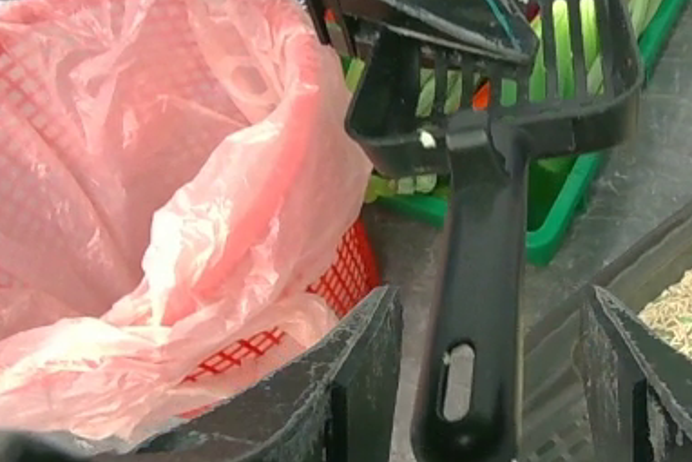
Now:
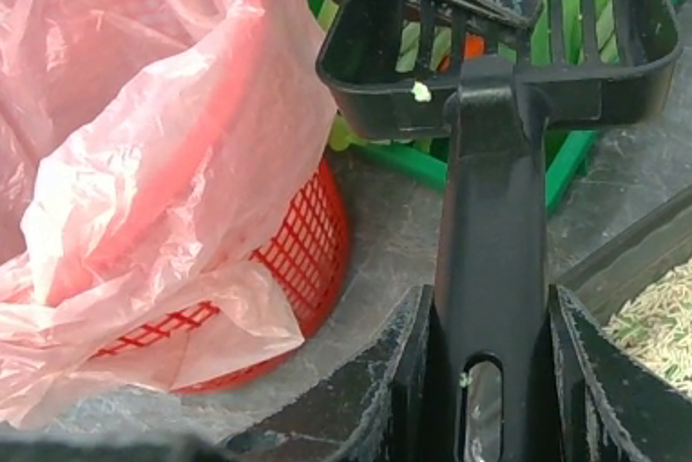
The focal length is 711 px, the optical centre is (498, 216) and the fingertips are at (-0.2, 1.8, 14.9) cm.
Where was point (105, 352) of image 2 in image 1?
[202, 368]
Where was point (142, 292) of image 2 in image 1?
[233, 314]
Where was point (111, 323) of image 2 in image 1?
[210, 340]
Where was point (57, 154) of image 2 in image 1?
[167, 207]
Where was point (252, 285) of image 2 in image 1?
[312, 311]
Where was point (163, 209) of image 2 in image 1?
[248, 247]
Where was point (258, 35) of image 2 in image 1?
[313, 106]
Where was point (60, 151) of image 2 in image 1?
[170, 205]
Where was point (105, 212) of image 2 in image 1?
[206, 250]
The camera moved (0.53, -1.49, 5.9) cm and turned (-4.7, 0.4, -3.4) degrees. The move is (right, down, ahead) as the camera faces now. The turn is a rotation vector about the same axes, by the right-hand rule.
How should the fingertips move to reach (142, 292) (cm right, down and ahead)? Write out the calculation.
In image 1: (233, 314)
Lens distortion: small
Corrected for the turn = (233, 314) rotated by (4.7, -0.4, 3.4) degrees = (226, 239)
Parallax in x = 226 − 142 = 84 px
Pixels from centre = 226 − 498 = -272 px
Depth = (focal length × move right − pixels from centre × move ahead) ÷ parallax = (711 × 0.53 − (-272) × 5.9) ÷ 84 = (376.83 − (-1604.8)) ÷ 84 = 1981.63 ÷ 84 = 23.6 cm
Right of the camera = (x − centre x) × depth ÷ focal length = (142 − 498) × 23.6 ÷ 711 = -11.8 cm
Down from the camera = (y − centre y) × depth ÷ focal length = (292 − 216) × 23.6 ÷ 711 = 2.5 cm
From the fingertips = (right, down, depth) − fingertips = (-11.8, 2.5, 23.6) − (-0.2, 1.8, 14.9) = (-11.6, 0.7, 8.7) cm
Between the fingers? no
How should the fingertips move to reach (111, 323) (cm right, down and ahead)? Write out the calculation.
In image 1: (210, 340)
Lens distortion: small
Corrected for the turn = (210, 340) rotated by (4.7, -0.4, 3.4) degrees = (202, 264)
Parallax in x = 202 − 111 = 91 px
Pixels from centre = 202 − 498 = -296 px
Depth = (focal length × move right − pixels from centre × move ahead) ÷ parallax = (711 × 0.53 − (-296) × 5.9) ÷ 91 = (376.83 − (-1746.4)) ÷ 91 = 2123.23 ÷ 91 = 23.3 cm
Right of the camera ≈ -12.8 cm
Down from the camera ≈ 3.5 cm
From the fingertips = (right, down, depth) − fingertips = (-12.8, 3.5, 23.3) − (-0.2, 1.8, 14.9) = (-12.6, 1.7, 8.4) cm
Between the fingers? no
